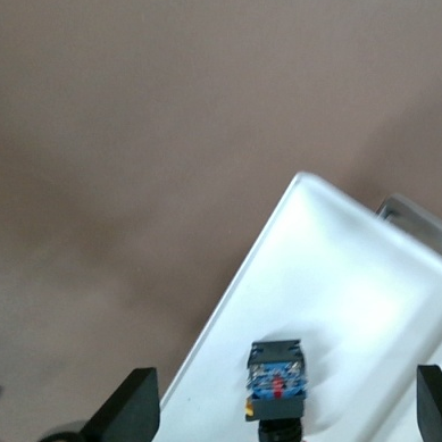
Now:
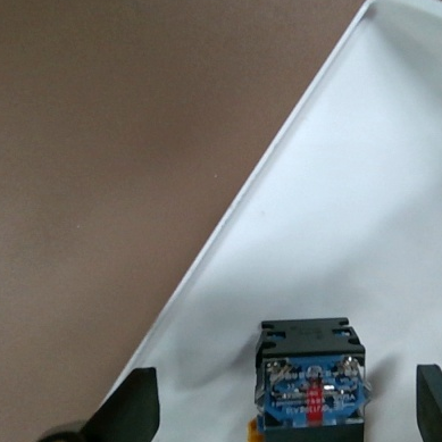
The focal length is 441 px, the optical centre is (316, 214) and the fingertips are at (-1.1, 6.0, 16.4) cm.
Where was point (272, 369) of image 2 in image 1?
[254, 370]
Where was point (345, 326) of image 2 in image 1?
[296, 345]
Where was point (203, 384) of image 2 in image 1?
[223, 377]
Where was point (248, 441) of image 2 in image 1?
[245, 407]
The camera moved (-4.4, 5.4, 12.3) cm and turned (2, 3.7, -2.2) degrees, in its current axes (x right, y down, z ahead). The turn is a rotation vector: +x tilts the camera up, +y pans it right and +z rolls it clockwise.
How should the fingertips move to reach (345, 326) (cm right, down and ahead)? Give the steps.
Same point in image 1: (296, 345)
Lens distortion: small
With the camera's turn undone = (296, 345) rotated by (-2, -3.7, 2.2) degrees = (262, 361)
Disparity in x = 262 - 345 = -83 px
Pixels from centre = 262 - 316 = -54 px
Depth = (focal length * move right - pixels from centre * move ahead) / disparity = (441 * (-4.4) - (-54) * 12.3) / (-83) = (-1940.4 - (-664.2)) / (-83) = -1276.2 / (-83) = 15.4 cm
Right of the camera = (x - centre x) * depth / focal length = (345 - 316) * 15.4 / 441 = 1.0 cm
Down from the camera = (y - centre y) * depth / focal length = (326 - 214) * 15.4 / 441 = 3.9 cm
Offset = (right, down, depth) - fingertips = (1.0, 3.9, 15.4) - (-1.1, 6.0, 16.4) = (2.1, -2.1, -1.0) cm
Would the fingertips close on that exact spot? no
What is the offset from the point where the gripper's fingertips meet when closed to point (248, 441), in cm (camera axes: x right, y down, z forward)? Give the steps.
Same point in image 1: (245, 407)
Lens distortion: small
With the camera's turn undone = (245, 407) rotated by (-2, -3.7, 2.2) degrees = (206, 425)
Disparity in x = 206 - 248 = -42 px
Pixels from centre = 206 - 316 = -110 px
Depth = (focal length * move right - pixels from centre * move ahead) / disparity = (441 * (-4.4) - (-110) * 12.3) / (-42) = (-1940.4 - (-1353)) / (-42) = -587.4 / (-42) = 14.0 cm
Right of the camera = (x - centre x) * depth / focal length = (248 - 316) * 14.0 / 441 = -2.2 cm
Down from the camera = (y - centre y) * depth / focal length = (441 - 214) * 14.0 / 441 = 7.2 cm
Offset = (right, down, depth) - fingertips = (-2.2, 7.2, 14.0) - (-1.1, 6.0, 16.4) = (-1.1, 1.2, -2.4) cm
Would the fingertips close on that exact spot? maybe
